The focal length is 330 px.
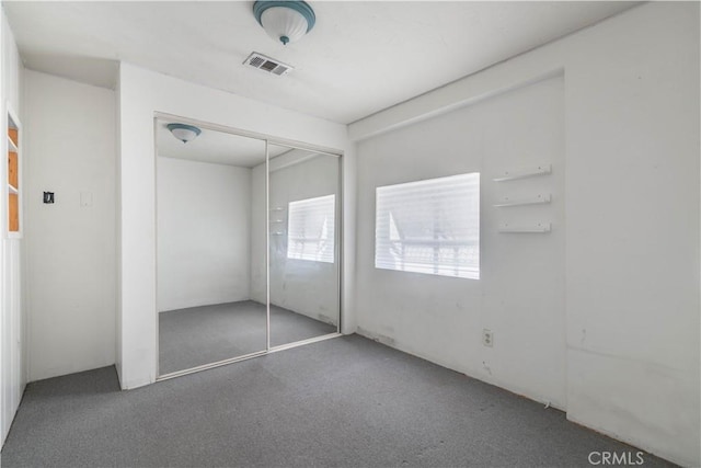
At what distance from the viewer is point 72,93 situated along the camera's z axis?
9.84 feet

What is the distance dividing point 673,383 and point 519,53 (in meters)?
2.36

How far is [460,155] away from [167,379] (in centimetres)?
327

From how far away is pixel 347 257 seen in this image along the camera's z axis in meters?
4.16

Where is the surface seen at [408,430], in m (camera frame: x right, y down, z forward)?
(0.37, 1.27, 2.15)

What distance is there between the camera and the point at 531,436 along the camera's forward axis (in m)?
2.08

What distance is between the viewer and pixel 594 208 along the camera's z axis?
216 cm

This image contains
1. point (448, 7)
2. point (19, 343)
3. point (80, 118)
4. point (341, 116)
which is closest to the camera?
point (448, 7)

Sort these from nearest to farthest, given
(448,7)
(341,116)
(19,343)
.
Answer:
(448,7) → (19,343) → (341,116)

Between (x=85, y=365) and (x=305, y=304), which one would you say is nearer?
(x=85, y=365)

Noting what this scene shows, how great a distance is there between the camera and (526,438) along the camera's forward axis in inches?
81.0

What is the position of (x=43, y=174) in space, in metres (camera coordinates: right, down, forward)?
(-2.68, -0.52, 2.89)

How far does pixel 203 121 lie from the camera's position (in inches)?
121

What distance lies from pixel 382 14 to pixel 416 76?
0.88m

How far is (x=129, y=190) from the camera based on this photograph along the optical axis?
8.83 feet

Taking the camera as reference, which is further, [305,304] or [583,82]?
[305,304]

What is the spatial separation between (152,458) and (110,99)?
3119 mm

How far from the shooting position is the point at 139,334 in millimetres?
2725

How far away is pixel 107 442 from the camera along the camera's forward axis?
2.01 metres

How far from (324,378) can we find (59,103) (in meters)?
3.39

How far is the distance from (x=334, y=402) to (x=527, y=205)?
211cm

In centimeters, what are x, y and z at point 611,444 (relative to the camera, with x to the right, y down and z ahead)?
(158, 127, 201)

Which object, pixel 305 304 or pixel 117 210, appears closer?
pixel 117 210
